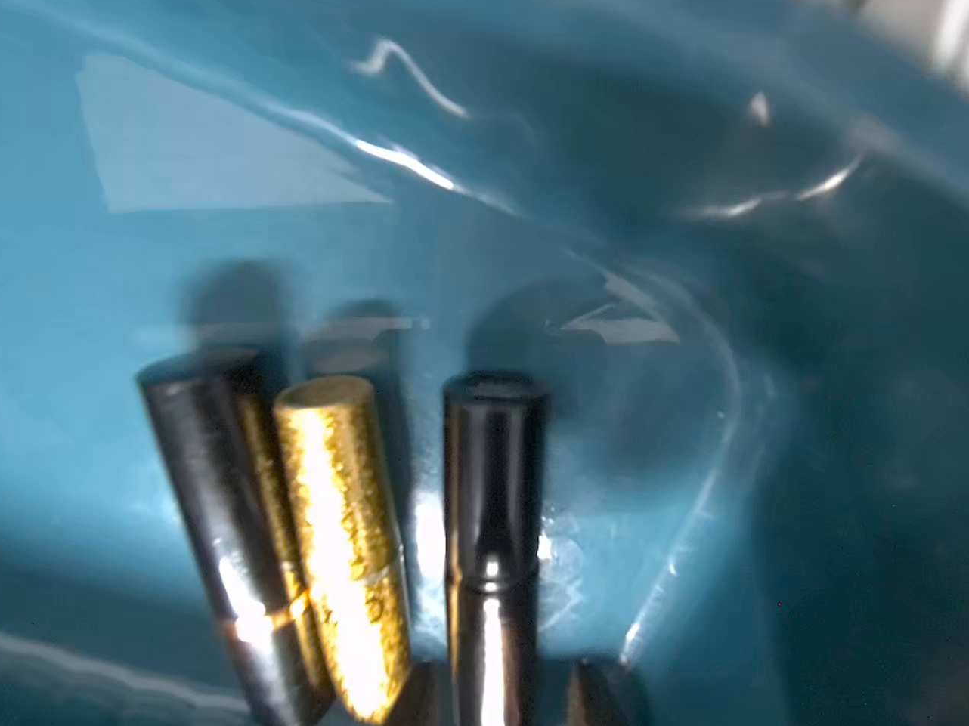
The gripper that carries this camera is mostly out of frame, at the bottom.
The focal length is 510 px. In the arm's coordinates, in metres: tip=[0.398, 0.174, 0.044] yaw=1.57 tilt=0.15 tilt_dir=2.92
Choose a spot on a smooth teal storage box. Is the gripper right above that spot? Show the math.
Smooth teal storage box: pixel (201, 156)
Going straight down, the gripper lands at: (516, 665)
Offset right in the picture ≈ -0.054 m
Offset up in the picture ≈ 0.088 m
Picture right, in the arm's axes = (cos(yaw), sin(yaw)) = (cos(1.57), sin(1.57)) = (0.001, 1.000)
Picture up, in the arm's axes = (-sin(yaw), cos(yaw)) = (-1.000, 0.001)
Move = offset right · picture right + offset up · picture up = -0.054 · (0.001, 1.000) + 0.088 · (-1.000, 0.001) = (-0.088, -0.054) m
New position = tip + move = (0.398, 0.174) + (-0.088, -0.054) = (0.310, 0.120) m
Distance to move = √((-0.088)² + (-0.054)²) = 0.103 m
Lined up (within 0.02 m)? 0.103 ≥ 0.02, so no
